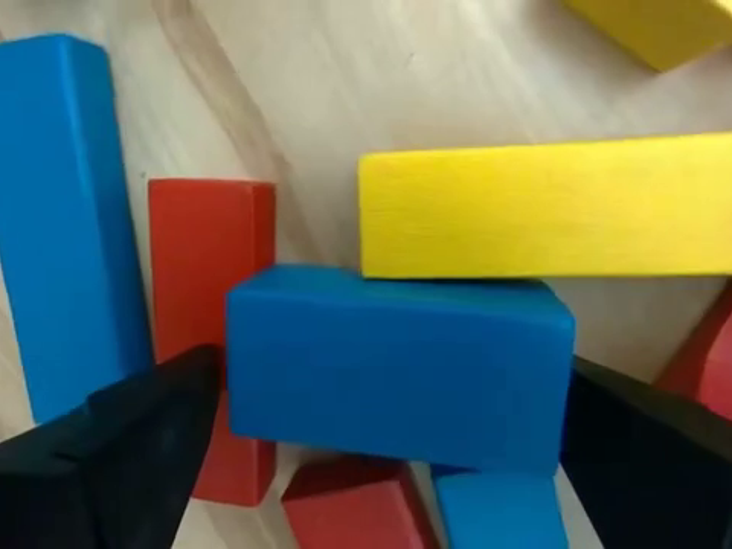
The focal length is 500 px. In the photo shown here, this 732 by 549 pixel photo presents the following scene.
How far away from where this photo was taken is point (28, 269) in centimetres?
10.6

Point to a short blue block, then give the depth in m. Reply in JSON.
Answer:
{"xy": [400, 366], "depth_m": 0.082}

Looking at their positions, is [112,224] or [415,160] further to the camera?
[112,224]

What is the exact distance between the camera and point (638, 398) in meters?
0.082

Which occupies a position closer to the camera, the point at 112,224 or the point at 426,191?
the point at 426,191

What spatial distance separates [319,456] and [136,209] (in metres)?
0.074

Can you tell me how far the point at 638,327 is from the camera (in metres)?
0.105

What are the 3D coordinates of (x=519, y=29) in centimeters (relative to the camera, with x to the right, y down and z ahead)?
(3.0, -4.8, 9.8)

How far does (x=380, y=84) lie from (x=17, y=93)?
7.7 centimetres

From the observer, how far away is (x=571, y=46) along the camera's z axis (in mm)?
97

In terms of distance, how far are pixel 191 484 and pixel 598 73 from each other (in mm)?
109

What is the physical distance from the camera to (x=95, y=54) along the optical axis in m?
0.105

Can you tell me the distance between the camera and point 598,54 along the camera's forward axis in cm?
9.7

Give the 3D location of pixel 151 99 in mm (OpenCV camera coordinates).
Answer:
(-49, -40, 110)

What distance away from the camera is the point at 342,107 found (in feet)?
0.344

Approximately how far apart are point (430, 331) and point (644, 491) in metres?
0.041

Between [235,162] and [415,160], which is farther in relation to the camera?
[235,162]

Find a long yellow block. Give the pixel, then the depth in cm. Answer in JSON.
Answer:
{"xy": [584, 209], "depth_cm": 8.3}

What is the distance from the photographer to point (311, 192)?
0.357ft
